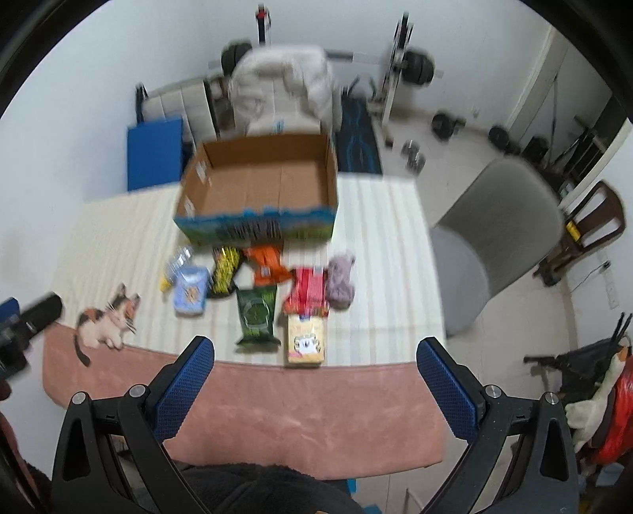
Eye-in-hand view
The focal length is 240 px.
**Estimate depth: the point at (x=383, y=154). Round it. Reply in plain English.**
The distance between the lens and the point at (x=383, y=154) is 161 cm.

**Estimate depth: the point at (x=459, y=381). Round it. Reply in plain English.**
The distance between the lens and the point at (x=459, y=381) is 7 cm.

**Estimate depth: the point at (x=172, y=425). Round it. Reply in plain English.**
The distance between the lens and the point at (x=172, y=425) is 7 cm.

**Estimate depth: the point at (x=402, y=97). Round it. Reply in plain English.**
The distance between the lens and the point at (x=402, y=97) is 170 cm.

